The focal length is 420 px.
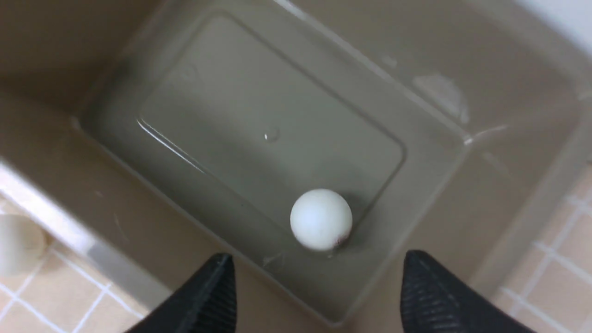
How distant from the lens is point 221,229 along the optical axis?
0.291 m

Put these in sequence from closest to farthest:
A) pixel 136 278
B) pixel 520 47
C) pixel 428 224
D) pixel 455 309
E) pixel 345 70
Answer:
pixel 455 309
pixel 136 278
pixel 520 47
pixel 428 224
pixel 345 70

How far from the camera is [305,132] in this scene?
300mm

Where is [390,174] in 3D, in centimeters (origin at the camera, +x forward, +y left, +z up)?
(29.6, -6.0, 0.0)

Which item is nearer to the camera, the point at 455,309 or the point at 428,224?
the point at 455,309

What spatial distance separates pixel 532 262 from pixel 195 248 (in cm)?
23.0

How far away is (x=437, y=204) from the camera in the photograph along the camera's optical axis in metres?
0.289

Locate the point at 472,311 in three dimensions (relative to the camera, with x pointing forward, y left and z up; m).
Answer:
(0.084, -0.033, -0.027)

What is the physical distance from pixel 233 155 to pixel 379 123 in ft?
0.349

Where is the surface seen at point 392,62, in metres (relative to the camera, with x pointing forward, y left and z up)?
(0.302, -0.063, 0.080)

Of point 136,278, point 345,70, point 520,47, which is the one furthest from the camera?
point 345,70

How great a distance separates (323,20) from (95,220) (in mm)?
205

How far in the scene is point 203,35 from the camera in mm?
308

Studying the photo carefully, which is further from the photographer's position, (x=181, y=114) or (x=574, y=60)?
(x=181, y=114)

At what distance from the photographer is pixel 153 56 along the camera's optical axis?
307 millimetres

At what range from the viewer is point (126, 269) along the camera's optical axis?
198mm

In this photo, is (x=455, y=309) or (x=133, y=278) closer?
(x=455, y=309)

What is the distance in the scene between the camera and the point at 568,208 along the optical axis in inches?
11.80

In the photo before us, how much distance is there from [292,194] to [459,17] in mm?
151

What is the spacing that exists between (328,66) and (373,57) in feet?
0.110

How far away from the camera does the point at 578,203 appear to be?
0.985 ft

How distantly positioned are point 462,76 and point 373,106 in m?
0.062

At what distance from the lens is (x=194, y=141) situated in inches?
11.79
